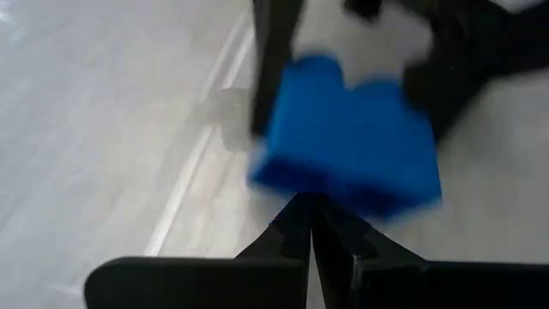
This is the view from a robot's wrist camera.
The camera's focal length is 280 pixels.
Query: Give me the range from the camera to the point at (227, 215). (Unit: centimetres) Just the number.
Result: 12.5
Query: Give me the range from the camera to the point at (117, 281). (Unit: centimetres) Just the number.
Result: 3.6
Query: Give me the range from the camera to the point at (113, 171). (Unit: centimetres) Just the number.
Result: 12.8
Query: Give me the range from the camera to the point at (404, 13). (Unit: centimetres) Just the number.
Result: 19.7
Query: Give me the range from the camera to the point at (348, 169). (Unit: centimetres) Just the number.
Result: 9.0
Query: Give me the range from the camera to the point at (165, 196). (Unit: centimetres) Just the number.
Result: 12.6
